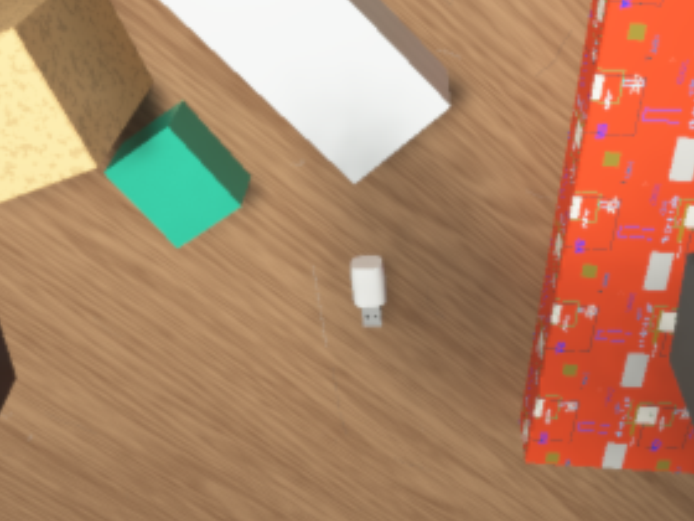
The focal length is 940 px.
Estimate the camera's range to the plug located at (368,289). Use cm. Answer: 41.2 cm
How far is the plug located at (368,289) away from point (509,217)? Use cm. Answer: 6.9 cm
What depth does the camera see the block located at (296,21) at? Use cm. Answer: 32.3 cm
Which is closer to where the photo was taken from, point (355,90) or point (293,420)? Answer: point (355,90)
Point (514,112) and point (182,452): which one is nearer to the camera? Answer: point (514,112)
